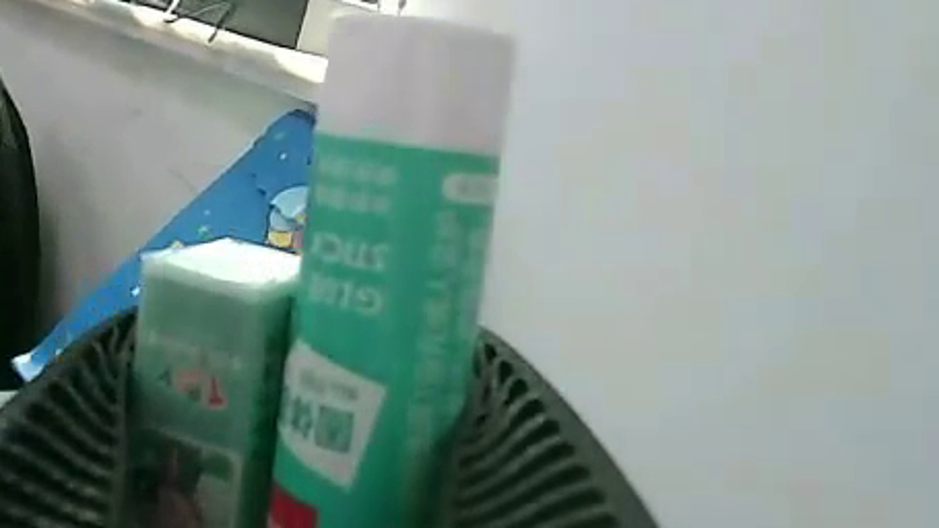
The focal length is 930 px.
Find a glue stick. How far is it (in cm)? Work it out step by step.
Pixel: (413, 106)
Edges: (295, 316), (475, 340)
Apparent size = √((475 - 295)² + (340 - 316)²) = 182 px
Physical size ≈ 2.0 cm
Depth = focal length · physical size / apparent size = 930 · 2.0 / 182 = 10.2 cm
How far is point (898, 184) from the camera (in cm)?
41.4
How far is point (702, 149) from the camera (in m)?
0.481
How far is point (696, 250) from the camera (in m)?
0.474
